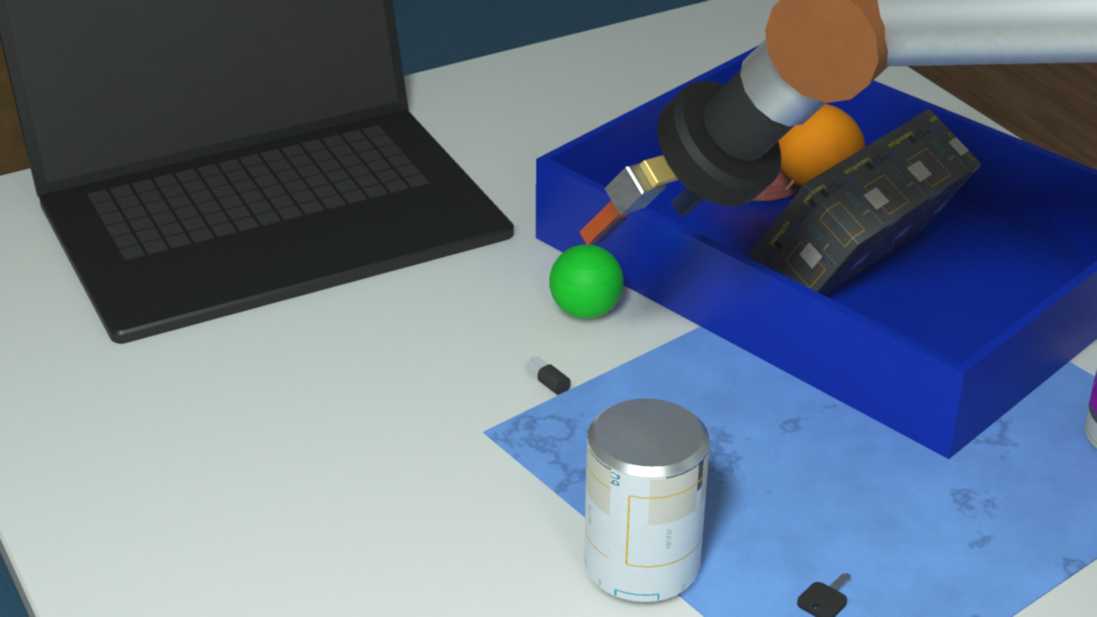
the ball seen at column 586, row 281 observed depth	132 cm
the key seen at column 824, row 597 camera range	110 cm
range delta the laptop seen at column 229, row 153 minus the point at column 629, row 595	44 cm
